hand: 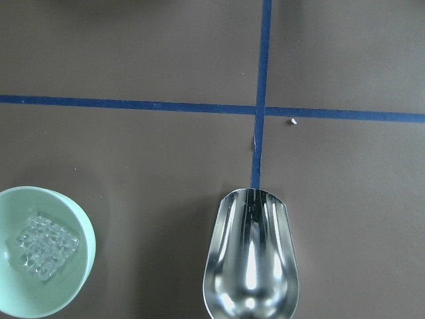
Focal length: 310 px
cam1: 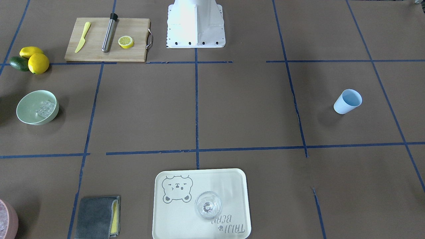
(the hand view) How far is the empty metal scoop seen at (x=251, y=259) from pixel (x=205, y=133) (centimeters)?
Approx. 14.8 cm

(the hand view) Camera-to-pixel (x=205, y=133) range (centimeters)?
Approx. 35.7 cm

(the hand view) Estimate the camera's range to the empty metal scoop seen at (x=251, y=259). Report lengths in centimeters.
Approx. 32.5 cm

